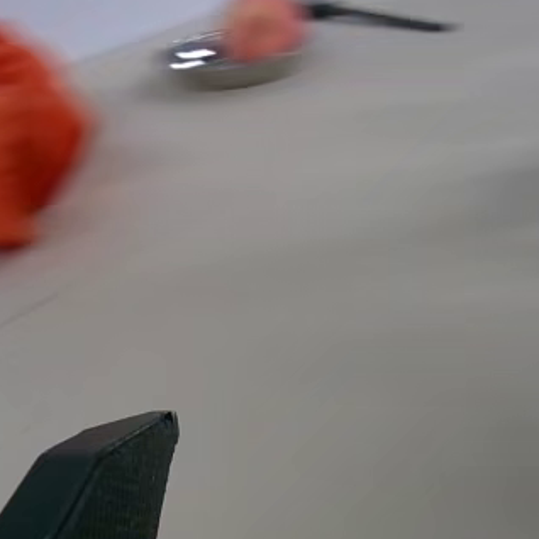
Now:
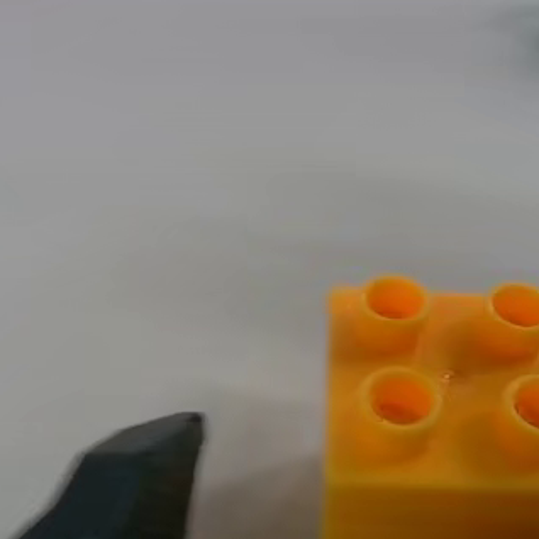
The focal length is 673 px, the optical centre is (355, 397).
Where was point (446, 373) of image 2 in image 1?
out of view
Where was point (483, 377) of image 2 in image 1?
out of view
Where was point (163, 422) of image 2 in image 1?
on the gripper
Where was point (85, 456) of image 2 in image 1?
on the gripper
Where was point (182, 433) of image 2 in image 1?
on the gripper
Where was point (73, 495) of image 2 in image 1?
on the gripper
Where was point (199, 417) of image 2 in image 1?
on the gripper
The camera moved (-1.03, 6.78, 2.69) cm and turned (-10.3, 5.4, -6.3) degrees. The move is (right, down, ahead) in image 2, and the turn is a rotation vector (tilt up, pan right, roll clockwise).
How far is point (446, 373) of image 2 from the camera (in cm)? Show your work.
In image 1: out of view, so can't triangulate
Depth by eye ≈ 8.6 cm
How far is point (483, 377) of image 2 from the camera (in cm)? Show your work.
In image 1: out of view, so can't triangulate
Depth by eye ≈ 8.6 cm
